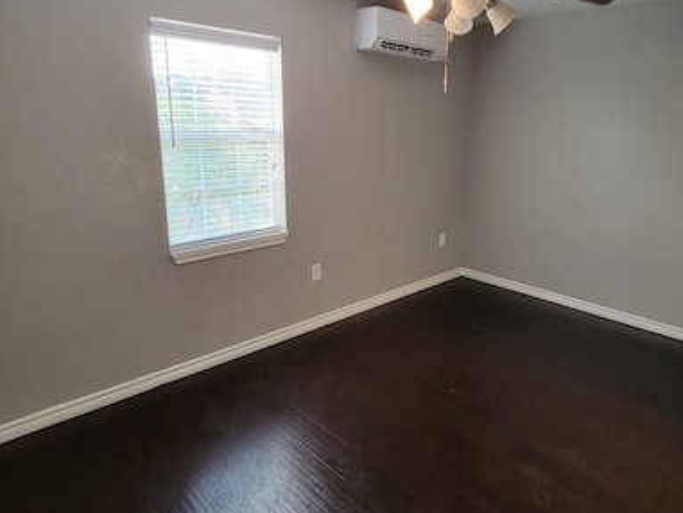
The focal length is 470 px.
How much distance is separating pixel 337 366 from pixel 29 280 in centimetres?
160

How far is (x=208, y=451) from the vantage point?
7.66 feet

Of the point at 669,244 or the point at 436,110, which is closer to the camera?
the point at 669,244

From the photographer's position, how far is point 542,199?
3721mm

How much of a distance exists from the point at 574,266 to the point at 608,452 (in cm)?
183

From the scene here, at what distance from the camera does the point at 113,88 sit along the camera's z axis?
2417 millimetres

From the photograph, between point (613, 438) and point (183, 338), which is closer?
point (613, 438)

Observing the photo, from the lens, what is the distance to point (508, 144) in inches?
152

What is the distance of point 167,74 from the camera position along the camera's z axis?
2565 millimetres

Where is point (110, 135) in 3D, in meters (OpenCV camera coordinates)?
(-1.09, -0.60, 2.46)

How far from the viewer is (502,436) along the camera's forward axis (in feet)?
7.47

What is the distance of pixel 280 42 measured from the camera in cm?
286

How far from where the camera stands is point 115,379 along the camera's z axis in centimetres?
274

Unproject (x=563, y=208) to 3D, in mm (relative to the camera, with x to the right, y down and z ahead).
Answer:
(1836, -394, 3592)

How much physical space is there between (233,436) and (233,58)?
2030mm

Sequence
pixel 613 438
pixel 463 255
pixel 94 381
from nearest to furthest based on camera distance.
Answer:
1. pixel 613 438
2. pixel 94 381
3. pixel 463 255

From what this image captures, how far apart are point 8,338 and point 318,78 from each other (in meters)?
2.12

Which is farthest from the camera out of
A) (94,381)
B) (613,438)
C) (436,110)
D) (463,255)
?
(463,255)

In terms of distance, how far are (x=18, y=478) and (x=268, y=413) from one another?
3.30 ft

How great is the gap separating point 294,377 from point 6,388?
4.31ft

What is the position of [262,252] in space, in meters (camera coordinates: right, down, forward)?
(-0.47, -0.05, 3.14)

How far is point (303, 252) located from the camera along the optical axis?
334 centimetres
